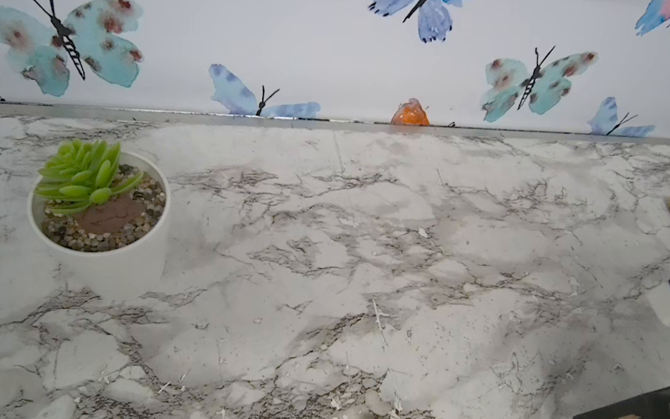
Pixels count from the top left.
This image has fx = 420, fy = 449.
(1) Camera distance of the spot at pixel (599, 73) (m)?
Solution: 0.60
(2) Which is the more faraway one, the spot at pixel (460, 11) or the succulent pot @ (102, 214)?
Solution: spot at pixel (460, 11)
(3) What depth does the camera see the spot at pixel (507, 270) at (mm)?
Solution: 460
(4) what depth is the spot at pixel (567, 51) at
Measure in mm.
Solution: 561
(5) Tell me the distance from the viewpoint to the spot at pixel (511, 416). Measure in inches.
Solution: 14
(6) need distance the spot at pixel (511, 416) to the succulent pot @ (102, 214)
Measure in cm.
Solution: 37
